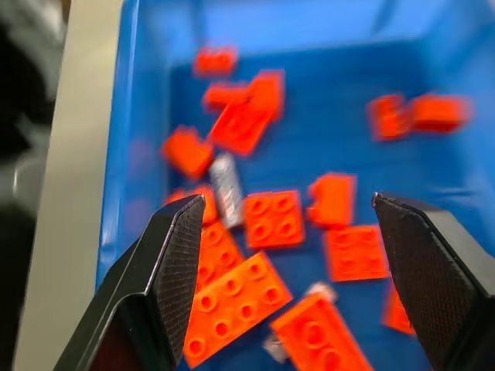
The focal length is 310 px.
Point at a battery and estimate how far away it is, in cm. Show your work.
Pixel: (226, 185)
Edge pixels: (215, 193), (240, 187)
Apparent span = sqrt((240 - 215)^2 + (193 - 187)^2) = 26 px
True span ≈ 1.6 cm
Distance = focal length * true span / apparent span = 310 * 1.6 / 26 = 19.1 cm
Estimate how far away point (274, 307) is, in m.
0.158
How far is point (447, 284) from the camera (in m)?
0.064
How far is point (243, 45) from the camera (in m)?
0.230
